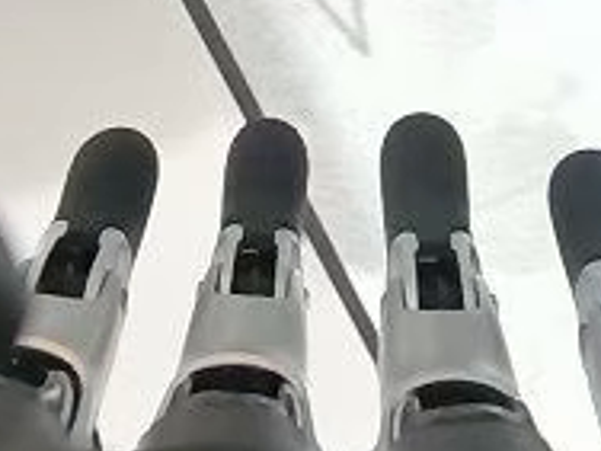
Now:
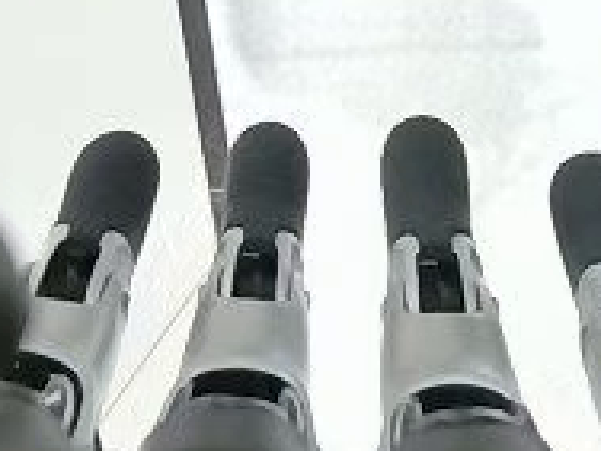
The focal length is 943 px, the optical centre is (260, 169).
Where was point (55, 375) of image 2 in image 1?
on the gripper
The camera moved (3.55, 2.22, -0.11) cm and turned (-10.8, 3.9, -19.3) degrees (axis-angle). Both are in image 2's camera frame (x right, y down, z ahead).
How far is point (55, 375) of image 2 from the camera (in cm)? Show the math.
Same point in image 1: it moves with the camera, so can't triangulate
Estimated depth ≈ 9.5 cm
